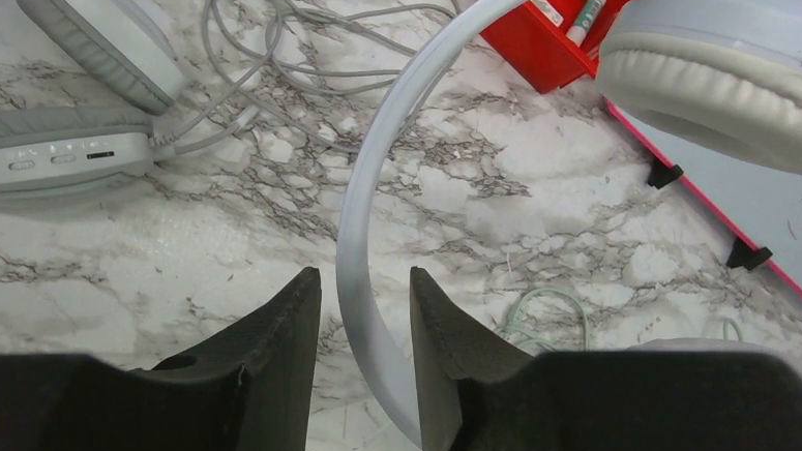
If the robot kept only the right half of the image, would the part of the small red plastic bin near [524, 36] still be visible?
yes

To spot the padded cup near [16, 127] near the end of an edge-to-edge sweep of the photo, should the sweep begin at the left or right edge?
right

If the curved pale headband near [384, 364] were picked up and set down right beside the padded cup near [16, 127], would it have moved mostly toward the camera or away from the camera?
away from the camera

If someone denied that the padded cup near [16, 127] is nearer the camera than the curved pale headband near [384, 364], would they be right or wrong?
right

